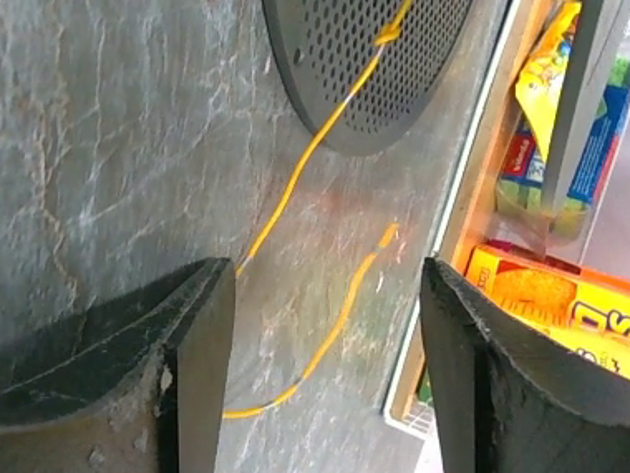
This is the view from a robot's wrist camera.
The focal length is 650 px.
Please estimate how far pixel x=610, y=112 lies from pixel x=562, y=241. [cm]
roughly 9.6 cm
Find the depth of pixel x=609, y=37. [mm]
About 124 mm.
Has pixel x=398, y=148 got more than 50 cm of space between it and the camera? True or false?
False.
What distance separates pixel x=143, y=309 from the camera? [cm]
Somewhere near 13.2 cm.
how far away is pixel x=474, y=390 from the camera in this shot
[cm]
About 9.5 cm from the camera.
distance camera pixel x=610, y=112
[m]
Roughly 0.426 m from the viewpoint.
